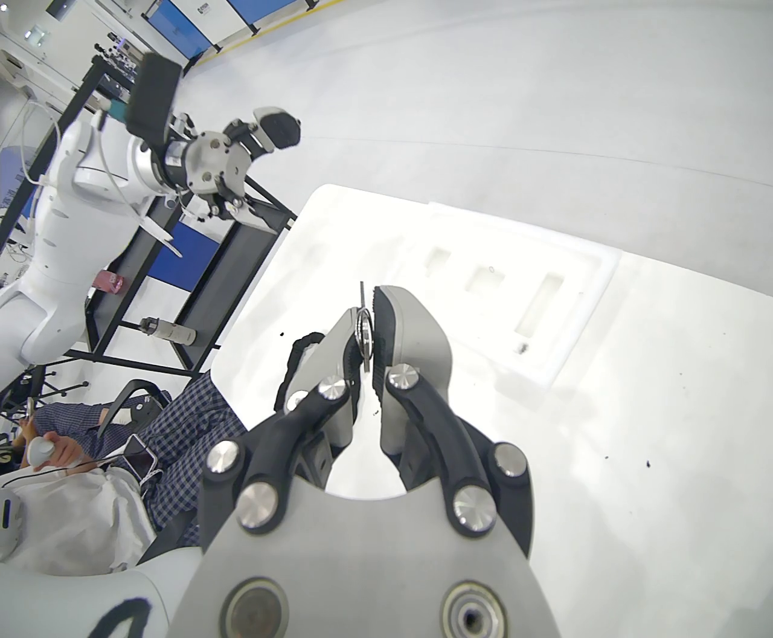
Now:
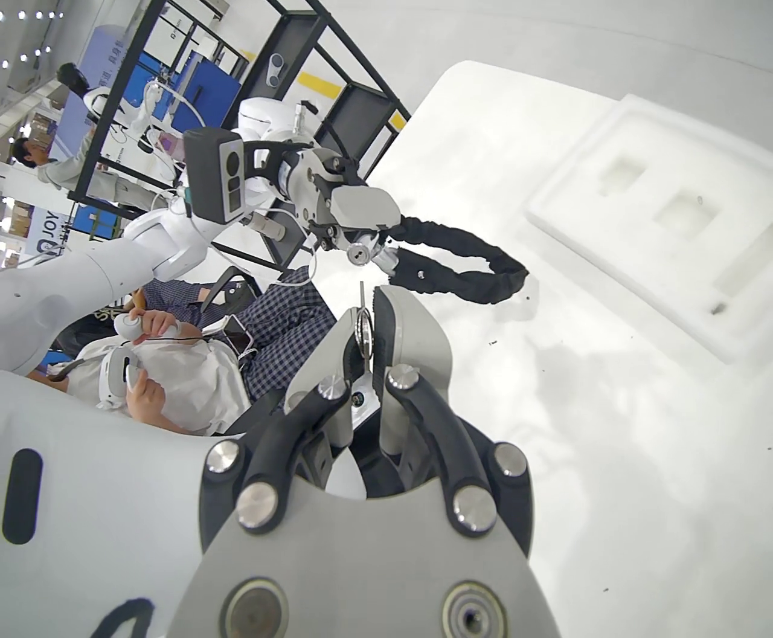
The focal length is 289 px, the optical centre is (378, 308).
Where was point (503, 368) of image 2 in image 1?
hidden
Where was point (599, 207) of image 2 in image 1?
[428, 285]
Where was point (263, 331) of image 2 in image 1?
[168, 448]
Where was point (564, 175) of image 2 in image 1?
[401, 264]
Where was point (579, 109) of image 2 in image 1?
[409, 213]
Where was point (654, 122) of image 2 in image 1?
[452, 218]
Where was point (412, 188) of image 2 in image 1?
[296, 285]
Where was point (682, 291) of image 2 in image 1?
[494, 340]
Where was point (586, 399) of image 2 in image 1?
hidden
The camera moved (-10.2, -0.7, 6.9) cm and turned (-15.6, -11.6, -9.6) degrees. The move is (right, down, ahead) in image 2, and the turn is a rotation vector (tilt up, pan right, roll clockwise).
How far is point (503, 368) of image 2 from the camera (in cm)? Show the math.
In image 1: hidden, so can't triangulate
Depth by eye ≈ 43.3 cm
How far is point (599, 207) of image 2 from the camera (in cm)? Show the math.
In image 1: (428, 285)
Lens distortion: too large to triangulate
Depth by eye ≈ 36.4 cm
